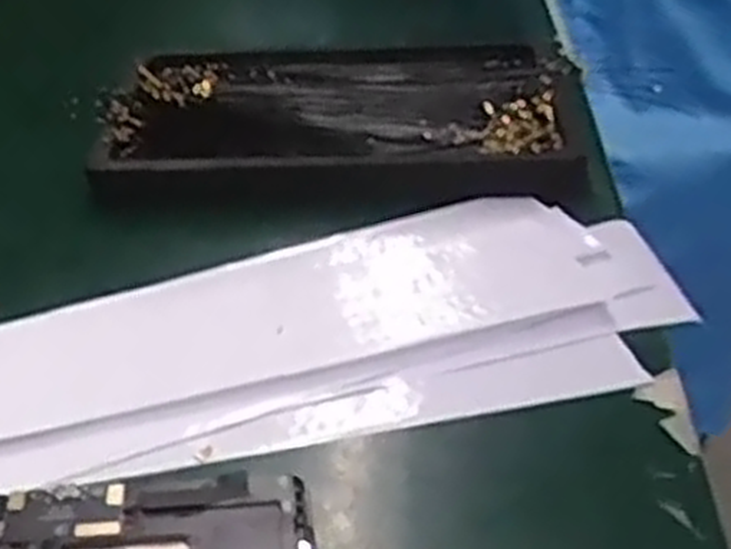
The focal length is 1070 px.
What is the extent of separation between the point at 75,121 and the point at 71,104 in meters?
0.018

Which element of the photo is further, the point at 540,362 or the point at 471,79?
the point at 471,79

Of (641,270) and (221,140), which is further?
(221,140)

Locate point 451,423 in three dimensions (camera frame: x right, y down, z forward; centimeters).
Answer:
(3.1, 5.4, 39.9)

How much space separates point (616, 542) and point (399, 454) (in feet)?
0.253

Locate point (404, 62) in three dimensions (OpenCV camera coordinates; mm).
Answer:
(23, -125, 629)

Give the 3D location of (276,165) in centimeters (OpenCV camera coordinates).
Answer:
(-4.4, -5.4, 52.4)

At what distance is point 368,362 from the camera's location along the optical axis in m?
0.421

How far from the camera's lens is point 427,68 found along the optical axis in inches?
24.75

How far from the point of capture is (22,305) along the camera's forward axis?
46.4 cm

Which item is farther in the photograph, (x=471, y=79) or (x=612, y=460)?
(x=471, y=79)

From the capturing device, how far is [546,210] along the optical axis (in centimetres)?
51.5

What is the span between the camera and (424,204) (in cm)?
52.2

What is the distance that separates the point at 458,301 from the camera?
44.4 centimetres

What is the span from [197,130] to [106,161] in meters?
0.053

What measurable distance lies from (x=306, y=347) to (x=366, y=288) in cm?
4.5

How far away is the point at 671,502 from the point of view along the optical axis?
369mm

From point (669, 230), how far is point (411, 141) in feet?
1.379

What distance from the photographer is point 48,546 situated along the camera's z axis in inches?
12.45

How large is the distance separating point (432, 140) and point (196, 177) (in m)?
0.120

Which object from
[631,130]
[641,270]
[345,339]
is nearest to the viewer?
[345,339]

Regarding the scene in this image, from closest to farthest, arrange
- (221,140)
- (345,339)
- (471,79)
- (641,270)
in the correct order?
(345,339), (641,270), (221,140), (471,79)

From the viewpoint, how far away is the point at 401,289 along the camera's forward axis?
45.1cm
